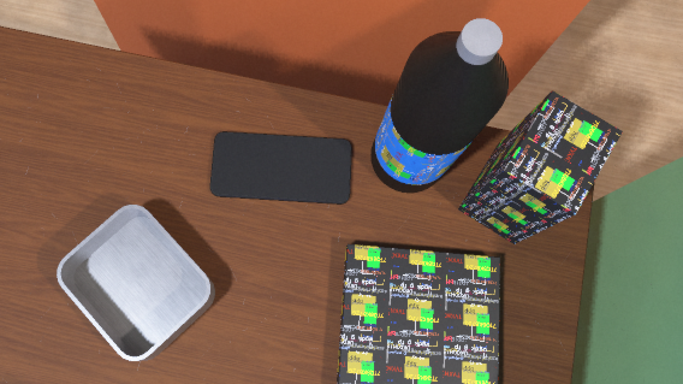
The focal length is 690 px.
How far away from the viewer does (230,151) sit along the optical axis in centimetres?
79.1

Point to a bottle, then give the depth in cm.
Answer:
(440,105), 56.5 cm

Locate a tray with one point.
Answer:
[135,283]

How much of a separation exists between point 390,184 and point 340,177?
0.057m

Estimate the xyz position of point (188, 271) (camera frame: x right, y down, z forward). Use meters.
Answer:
(-0.171, 0.089, 0.761)

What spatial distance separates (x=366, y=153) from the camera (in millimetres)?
812

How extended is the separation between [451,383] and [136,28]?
99.9 centimetres

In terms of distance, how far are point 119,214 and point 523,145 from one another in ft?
1.371

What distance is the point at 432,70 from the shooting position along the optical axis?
55.6cm

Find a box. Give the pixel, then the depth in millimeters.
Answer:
(420, 326), 744 millimeters

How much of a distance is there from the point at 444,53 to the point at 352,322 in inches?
12.62

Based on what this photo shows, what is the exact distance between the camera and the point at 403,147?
0.670 meters

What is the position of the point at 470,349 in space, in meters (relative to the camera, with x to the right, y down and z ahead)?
(0.135, 0.166, 0.743)

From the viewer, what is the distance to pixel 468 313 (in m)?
0.752

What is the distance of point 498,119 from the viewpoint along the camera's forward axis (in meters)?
1.603

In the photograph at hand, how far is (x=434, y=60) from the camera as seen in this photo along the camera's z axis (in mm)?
554

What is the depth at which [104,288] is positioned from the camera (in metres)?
0.749

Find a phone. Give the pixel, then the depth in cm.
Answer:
(281,167), 79.2 cm
